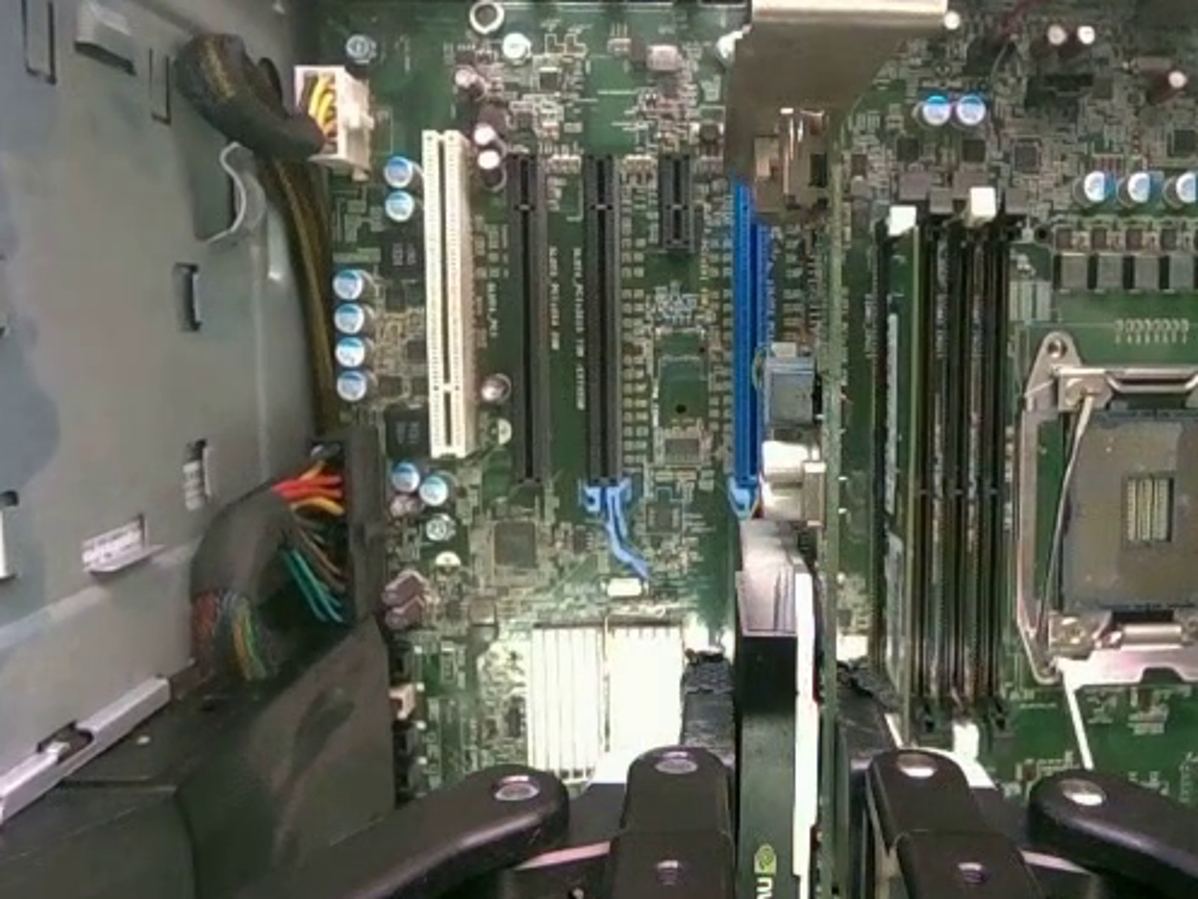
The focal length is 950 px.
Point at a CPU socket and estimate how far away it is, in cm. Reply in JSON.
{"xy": [1150, 560], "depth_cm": 27.7}
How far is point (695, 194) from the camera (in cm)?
26.4
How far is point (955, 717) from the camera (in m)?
0.27
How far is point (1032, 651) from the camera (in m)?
0.28
